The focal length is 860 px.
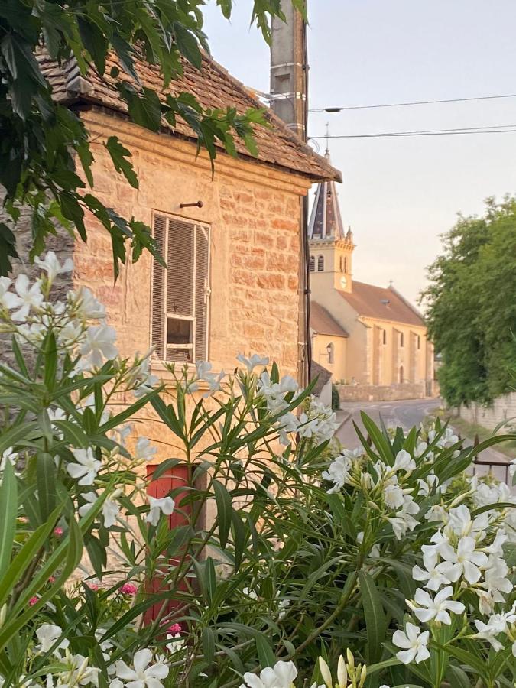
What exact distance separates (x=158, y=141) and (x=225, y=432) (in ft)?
20.4

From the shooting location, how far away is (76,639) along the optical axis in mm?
1309

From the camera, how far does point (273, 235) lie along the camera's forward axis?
877cm

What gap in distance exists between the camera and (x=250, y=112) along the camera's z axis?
3354 millimetres

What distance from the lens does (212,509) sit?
26.3ft

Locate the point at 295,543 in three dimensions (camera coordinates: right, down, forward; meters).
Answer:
(0.07, 0.39, 1.69)

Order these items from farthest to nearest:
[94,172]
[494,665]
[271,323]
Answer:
[271,323] > [94,172] > [494,665]

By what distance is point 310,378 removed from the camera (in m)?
9.61

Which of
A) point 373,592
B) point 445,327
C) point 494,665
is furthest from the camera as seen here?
point 445,327

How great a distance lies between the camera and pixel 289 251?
8.93m

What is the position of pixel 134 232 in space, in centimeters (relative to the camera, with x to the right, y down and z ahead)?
(-45, -40, 310)

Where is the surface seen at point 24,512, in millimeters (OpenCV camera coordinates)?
(-339, 245, 1247)

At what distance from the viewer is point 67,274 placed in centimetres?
666

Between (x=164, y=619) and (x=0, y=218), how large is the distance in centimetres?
563

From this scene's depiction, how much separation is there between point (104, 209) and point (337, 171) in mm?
6492

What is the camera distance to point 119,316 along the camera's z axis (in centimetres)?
722

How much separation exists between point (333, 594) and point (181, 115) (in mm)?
1900

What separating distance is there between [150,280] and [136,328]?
47cm

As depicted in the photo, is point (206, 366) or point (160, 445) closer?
point (206, 366)

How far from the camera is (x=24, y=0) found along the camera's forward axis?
7.33ft

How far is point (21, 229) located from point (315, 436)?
542 centimetres

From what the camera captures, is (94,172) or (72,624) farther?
(94,172)

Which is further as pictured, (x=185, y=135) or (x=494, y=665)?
(x=185, y=135)
